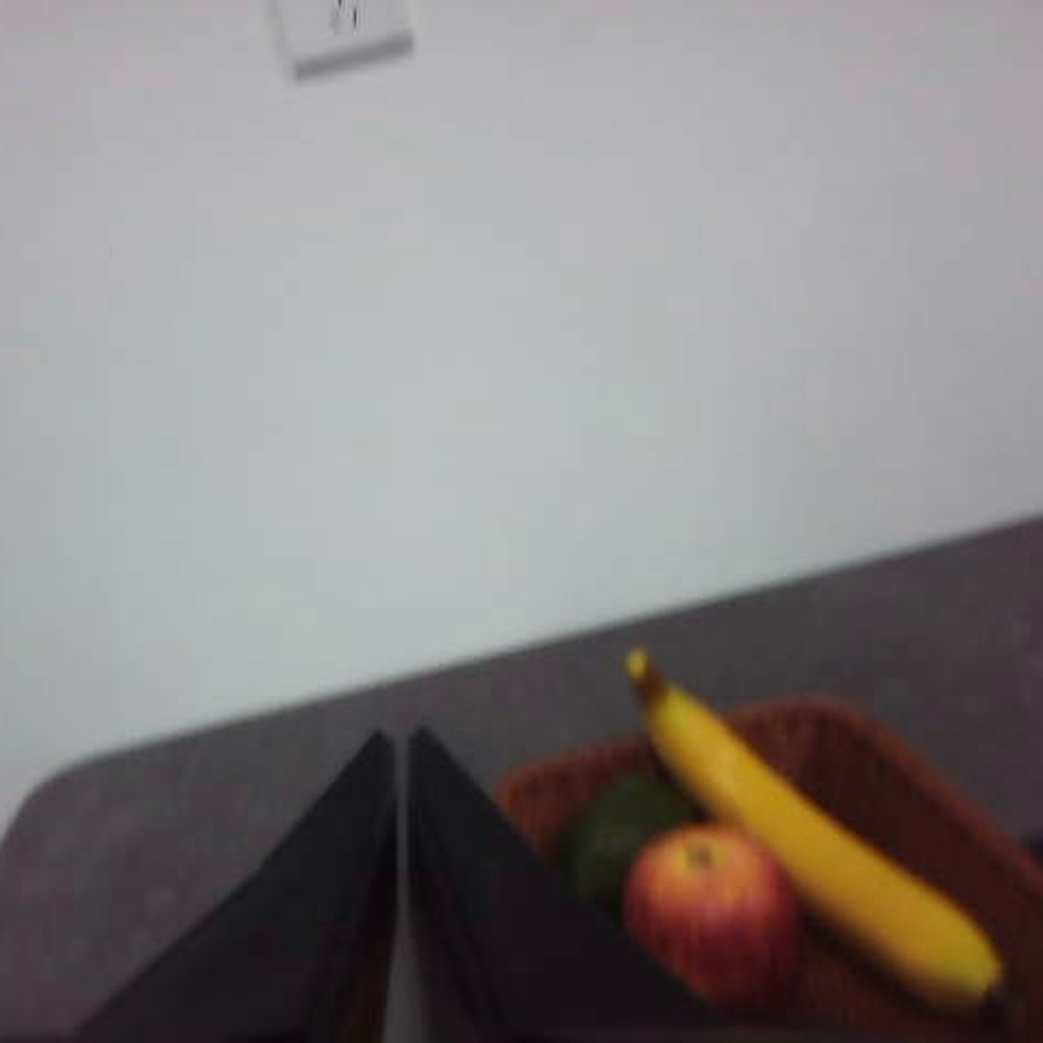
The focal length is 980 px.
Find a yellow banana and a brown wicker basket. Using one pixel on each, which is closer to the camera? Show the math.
Yellow banana: at (896, 918), depth ≈ 38.2 cm
Brown wicker basket: at (844, 759), depth ≈ 48.8 cm
Depths: 38.2 < 48.8
Closer to the camera: yellow banana
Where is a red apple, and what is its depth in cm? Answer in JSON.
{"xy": [707, 900], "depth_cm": 37.8}
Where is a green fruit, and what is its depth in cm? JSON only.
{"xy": [635, 809], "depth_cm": 45.7}
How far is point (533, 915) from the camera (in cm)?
8.0
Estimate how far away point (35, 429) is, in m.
0.710
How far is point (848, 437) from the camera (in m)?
0.786
